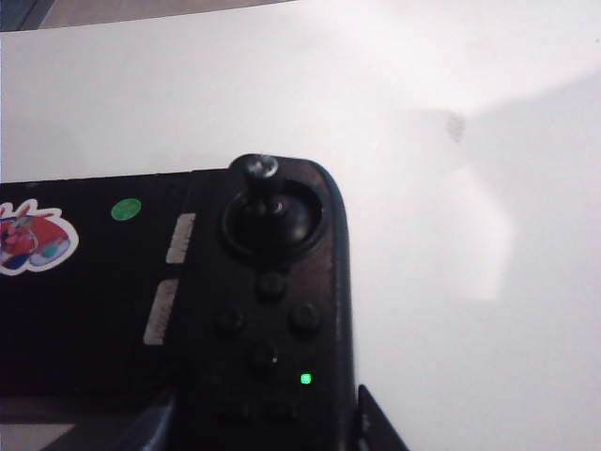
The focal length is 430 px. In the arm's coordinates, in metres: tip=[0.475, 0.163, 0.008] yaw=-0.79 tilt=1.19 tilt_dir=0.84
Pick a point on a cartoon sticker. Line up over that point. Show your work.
Cartoon sticker: at (38, 240)
Where the gripper would land: (266, 390)
Offset right in the image ≈ -0.081 m
Offset up in the image ≈ 0.051 m
Image right, in the arm's axes = (cos(yaw), sin(yaw)) = (cos(-0.79), sin(-0.79)) = (0.704, -0.710)
Image up, in the arm's axes = (-sin(yaw), cos(yaw)) = (0.710, 0.704)
Move = offset right × image right + offset up × image up = -0.081 × (0.704, -0.710) + 0.051 × (0.710, 0.704) = (-0.021, 0.093) m
New position = tip + move = (0.475, 0.163) + (-0.021, 0.093) = (0.454, 0.256) m
Length of the move = √((-0.021)² + 0.093²) = 0.095 m
Lined up before moving (within 0.02 m)? 0.095 ≥ 0.02, so no
